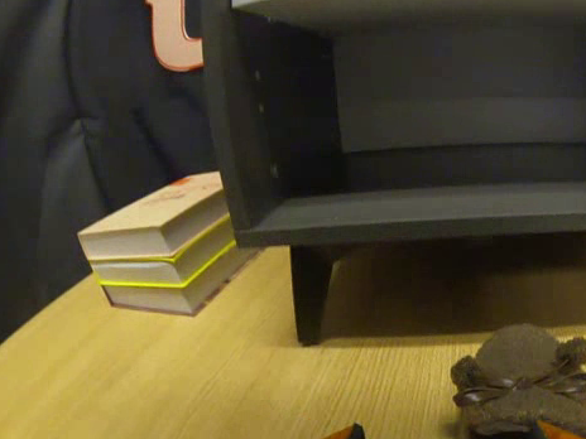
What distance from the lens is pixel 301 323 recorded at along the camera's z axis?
1.079 ft

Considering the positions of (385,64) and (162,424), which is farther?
(385,64)

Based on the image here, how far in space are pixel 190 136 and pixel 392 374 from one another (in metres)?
0.651

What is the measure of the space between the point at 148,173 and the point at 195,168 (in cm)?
12.7

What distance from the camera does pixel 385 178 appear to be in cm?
36.4

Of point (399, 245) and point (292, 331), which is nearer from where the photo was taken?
point (292, 331)

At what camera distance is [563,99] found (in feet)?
1.334

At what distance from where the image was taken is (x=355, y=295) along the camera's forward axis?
1.300ft

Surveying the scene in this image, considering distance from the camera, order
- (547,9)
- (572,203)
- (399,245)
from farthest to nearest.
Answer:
(399,245) → (547,9) → (572,203)

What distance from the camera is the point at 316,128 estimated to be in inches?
16.85

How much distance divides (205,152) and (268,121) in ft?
1.562

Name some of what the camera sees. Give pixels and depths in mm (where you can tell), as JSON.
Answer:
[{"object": "brown shoe", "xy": [524, 376]}, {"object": "open shoe cabinet", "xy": [457, 211], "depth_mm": 250}, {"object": "wooden floor", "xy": [155, 386], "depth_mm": 332}]

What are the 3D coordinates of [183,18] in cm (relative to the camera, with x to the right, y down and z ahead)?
(-25.3, -44.1, 70.1)

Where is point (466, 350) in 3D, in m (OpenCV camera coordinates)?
(0.126, 0.113, 0.275)

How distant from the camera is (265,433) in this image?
0.823 ft

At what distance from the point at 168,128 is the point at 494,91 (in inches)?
23.79

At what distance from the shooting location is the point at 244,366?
33.1 cm

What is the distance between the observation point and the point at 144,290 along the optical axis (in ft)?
1.534
